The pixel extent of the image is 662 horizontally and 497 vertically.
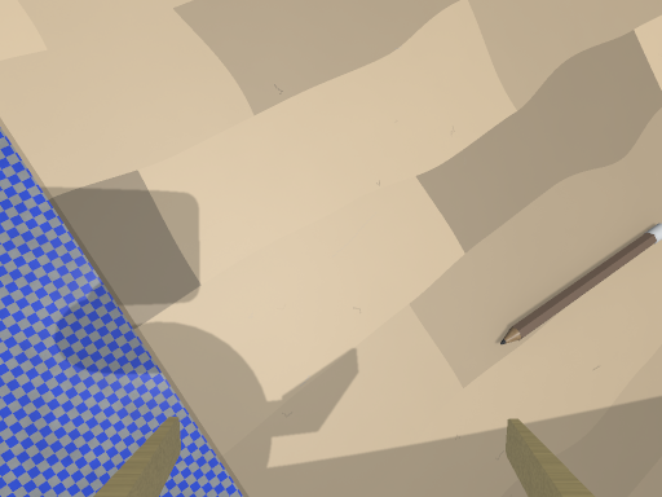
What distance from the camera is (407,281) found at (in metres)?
0.241

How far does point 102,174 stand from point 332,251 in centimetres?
10.4

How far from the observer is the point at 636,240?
29.0cm

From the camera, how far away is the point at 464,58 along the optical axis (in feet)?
0.862

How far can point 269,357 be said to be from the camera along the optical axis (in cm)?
21.4

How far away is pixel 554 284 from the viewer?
27.2 cm

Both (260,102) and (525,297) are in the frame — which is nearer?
(260,102)

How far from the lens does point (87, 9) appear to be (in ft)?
0.653

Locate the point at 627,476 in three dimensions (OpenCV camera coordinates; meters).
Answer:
(0.172, 0.132, 0.280)

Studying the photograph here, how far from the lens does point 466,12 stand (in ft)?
0.870

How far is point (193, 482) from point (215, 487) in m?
0.049

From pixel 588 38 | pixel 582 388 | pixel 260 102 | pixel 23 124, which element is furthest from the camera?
pixel 588 38

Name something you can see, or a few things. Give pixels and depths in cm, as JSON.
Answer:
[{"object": "pencil", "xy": [582, 285], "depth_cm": 26.9}]

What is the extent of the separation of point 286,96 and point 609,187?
0.668 ft

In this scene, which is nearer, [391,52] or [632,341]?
[391,52]

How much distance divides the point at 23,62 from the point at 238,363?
14.8 cm

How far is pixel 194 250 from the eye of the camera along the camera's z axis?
0.677ft

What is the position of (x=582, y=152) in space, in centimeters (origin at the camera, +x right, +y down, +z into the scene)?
(14.9, -5.7, 28.7)
